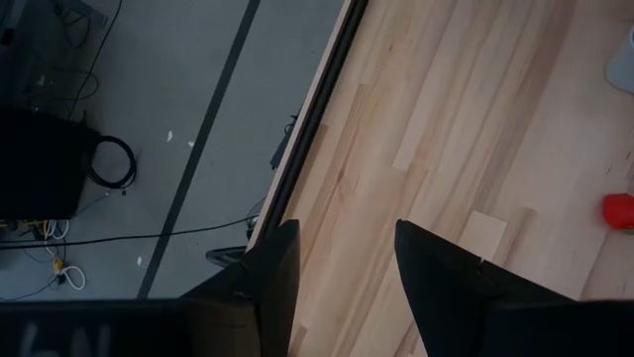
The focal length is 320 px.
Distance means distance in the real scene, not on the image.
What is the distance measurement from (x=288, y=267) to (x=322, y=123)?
1.454 feet

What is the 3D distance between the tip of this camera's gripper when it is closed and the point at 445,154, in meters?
0.367

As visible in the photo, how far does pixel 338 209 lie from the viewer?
0.483 m

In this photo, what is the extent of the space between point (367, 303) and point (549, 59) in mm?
399

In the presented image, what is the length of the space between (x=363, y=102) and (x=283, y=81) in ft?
3.755

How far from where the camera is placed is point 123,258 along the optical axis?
5.926ft

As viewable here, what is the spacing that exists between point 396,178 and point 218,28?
66.50 inches

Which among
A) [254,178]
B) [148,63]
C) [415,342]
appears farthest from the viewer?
[148,63]

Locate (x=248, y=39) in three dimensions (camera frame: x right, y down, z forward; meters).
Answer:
(-0.372, -0.742, 1.670)

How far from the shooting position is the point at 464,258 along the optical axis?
0.076 meters

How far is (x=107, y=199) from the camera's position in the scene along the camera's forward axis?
1.913 meters

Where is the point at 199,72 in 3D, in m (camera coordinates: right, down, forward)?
(-0.662, -0.598, 1.766)

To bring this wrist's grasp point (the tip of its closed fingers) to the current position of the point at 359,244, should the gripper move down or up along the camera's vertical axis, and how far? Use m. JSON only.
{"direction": "down", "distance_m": 0.072}

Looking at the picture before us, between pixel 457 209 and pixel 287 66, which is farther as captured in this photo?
pixel 287 66

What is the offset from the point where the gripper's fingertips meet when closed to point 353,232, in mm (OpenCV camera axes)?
(39, 56, 360)

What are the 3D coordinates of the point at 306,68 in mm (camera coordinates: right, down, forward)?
(-60, -529, 1512)

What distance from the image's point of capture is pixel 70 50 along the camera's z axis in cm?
224.3

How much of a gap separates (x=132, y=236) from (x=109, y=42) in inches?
51.53

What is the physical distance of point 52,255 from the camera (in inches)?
80.32

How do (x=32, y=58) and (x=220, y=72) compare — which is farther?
(x=32, y=58)

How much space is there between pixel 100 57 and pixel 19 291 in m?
1.650

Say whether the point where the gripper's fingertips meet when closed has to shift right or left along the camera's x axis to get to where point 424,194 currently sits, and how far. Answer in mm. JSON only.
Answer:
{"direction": "right", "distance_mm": 134}

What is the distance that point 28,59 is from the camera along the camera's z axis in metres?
2.028

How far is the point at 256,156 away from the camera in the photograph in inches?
61.21

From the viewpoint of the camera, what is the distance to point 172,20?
1902 millimetres

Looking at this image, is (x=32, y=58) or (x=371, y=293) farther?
(x=32, y=58)

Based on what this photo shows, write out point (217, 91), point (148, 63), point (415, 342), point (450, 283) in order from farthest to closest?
1. point (148, 63)
2. point (217, 91)
3. point (415, 342)
4. point (450, 283)
